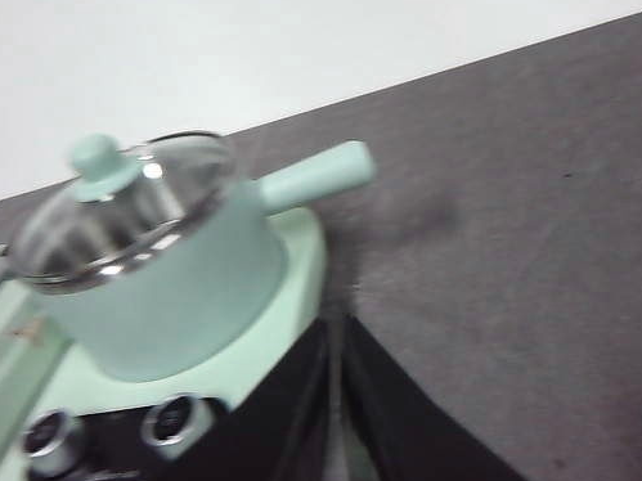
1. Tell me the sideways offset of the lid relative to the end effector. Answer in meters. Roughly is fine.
0.12 left
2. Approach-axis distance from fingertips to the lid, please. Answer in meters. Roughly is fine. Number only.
0.23
